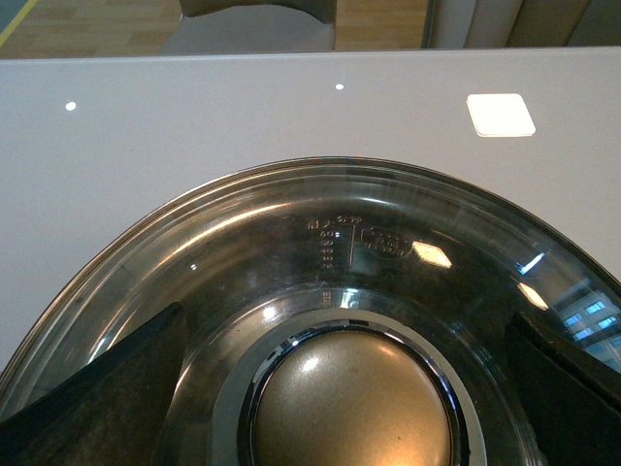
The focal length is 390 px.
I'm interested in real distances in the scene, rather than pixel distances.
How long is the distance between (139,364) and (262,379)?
2.7 centimetres

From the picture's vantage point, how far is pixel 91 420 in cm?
6.4

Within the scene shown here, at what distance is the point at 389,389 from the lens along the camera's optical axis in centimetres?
8.5

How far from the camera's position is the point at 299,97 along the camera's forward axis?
0.449m

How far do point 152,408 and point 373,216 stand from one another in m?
0.130

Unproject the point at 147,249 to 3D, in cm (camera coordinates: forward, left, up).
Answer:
(16.5, 6.9, -0.5)

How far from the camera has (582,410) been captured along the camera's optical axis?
0.247ft

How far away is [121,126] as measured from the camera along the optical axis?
431 millimetres

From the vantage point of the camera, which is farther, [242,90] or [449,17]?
[449,17]

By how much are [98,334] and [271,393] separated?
0.099 meters

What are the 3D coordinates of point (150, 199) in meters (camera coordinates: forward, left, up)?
(0.371, 0.152, 0.038)

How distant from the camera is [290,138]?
0.412 metres

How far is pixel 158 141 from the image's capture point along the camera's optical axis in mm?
416

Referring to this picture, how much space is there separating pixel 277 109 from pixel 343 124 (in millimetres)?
79

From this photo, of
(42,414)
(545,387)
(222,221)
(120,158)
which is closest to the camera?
(42,414)

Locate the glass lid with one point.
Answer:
(291,223)

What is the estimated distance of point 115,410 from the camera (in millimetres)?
71
